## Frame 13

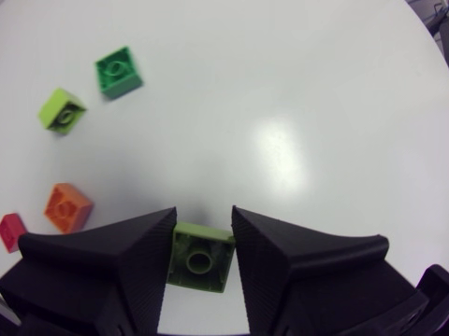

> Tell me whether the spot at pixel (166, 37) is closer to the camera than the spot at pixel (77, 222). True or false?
false
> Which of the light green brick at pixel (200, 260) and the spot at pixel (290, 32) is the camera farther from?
In terms of distance to the camera, between the light green brick at pixel (200, 260) and the spot at pixel (290, 32) the larger belongs to the spot at pixel (290, 32).
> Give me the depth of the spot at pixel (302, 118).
In this image, the depth of the spot at pixel (302, 118) is roughly 16.5 cm.
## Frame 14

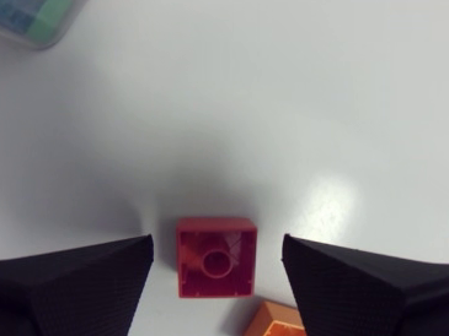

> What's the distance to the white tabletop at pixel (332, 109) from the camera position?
Seen from the camera, the white tabletop at pixel (332, 109) lies at a depth of 13.2 cm.
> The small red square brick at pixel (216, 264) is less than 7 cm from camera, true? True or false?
false
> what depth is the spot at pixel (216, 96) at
From where the picture was taken, the spot at pixel (216, 96) is about 12.7 cm away.
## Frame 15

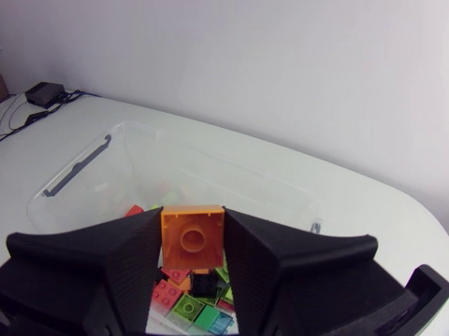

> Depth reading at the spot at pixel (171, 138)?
The image puts the spot at pixel (171, 138) at a depth of 24.8 cm.
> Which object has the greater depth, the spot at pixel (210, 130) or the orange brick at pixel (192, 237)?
Between the spot at pixel (210, 130) and the orange brick at pixel (192, 237), the one lying at greater depth is the spot at pixel (210, 130).
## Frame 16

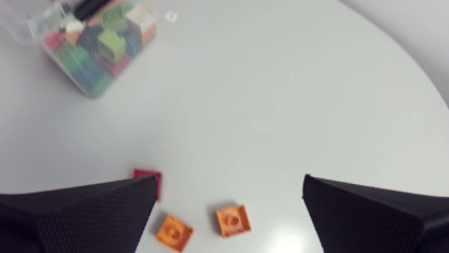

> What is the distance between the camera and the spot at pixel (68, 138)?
The spot at pixel (68, 138) appears at a camera distance of 27.4 cm.
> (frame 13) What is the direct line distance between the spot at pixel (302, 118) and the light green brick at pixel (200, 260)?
The real-world distance between the spot at pixel (302, 118) and the light green brick at pixel (200, 260) is approximately 13.2 cm.
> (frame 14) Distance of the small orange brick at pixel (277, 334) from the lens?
Seen from the camera, the small orange brick at pixel (277, 334) lies at a depth of 11.8 cm.
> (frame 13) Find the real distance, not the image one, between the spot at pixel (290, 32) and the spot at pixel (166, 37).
Measured point to point, the spot at pixel (290, 32) and the spot at pixel (166, 37) are 11.7 cm apart.
